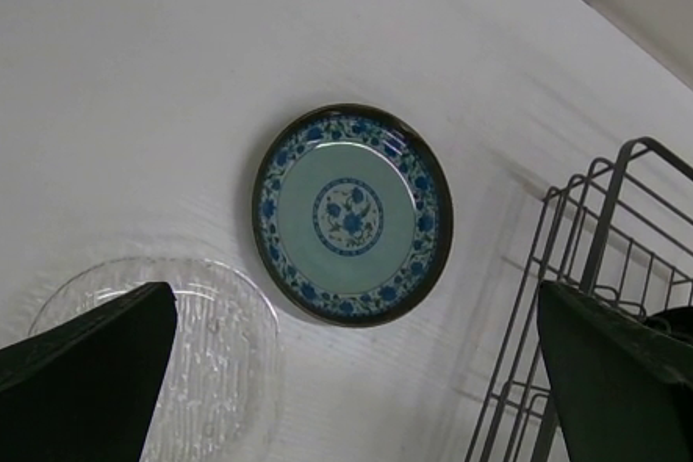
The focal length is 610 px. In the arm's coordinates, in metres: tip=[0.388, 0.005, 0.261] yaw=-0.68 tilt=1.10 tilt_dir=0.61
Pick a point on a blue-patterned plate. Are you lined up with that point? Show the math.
Blue-patterned plate: pixel (351, 196)
Where the gripper would land if it went straight down: (168, 308)
Error right in the image ≈ 0.118 m
Error up in the image ≈ 0.076 m
Image right, in the arm's axes = (cos(yaw), sin(yaw)) = (cos(-0.68), sin(-0.68)) = (0.778, -0.629)
Image up, in the arm's axes = (-sin(yaw), cos(yaw)) = (0.629, 0.778)
Move = error right × image right + error up × image up = 0.118 × (0.778, -0.629) + 0.076 × (0.629, 0.778) = (0.140, -0.015) m
Goal = tip + move = (0.388, 0.005) + (0.140, -0.015) = (0.528, -0.010) m
Length of the move = √(0.140² + (-0.015)²) = 0.141 m
Lined up (within 0.02 m)? 0.141 ≥ 0.02, so no
